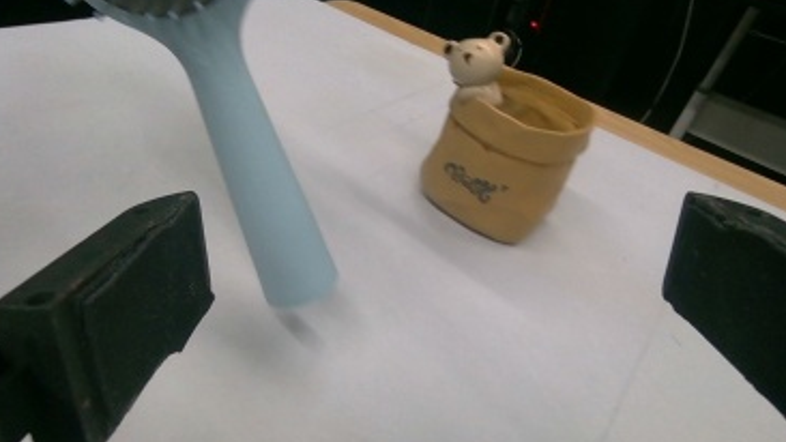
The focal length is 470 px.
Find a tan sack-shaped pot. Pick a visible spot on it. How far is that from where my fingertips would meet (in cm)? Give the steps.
Where the fingertips would meet: pixel (433, 222), depth: about 11.2 cm
Tan sack-shaped pot: pixel (510, 146), depth: about 23.5 cm
Forward = object depth - fingertip depth = 23.5 - 11.2 = 12.3 cm
Right of the fingertips: about 4.8 cm
Down from the fingertips: about -3.1 cm
Straight-line distance = sqrt(forward^2 + right^2 + down^2) = sqrt(12.3^2 + 4.8^2 + (-3.1)^2) = 13.6 cm
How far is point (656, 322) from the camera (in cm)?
24.1
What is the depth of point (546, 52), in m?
1.84
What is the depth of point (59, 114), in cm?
30.7
